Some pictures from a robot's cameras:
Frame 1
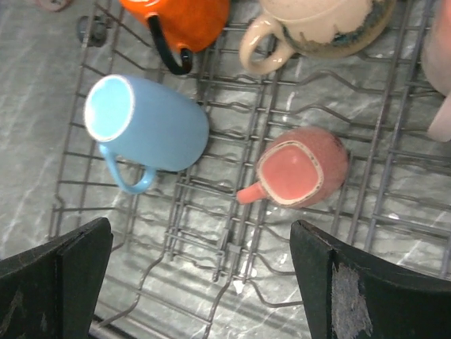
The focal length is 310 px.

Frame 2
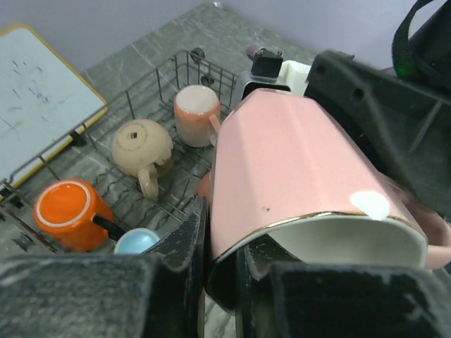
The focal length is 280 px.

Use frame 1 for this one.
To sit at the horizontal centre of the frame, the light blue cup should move right.
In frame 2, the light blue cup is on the left.
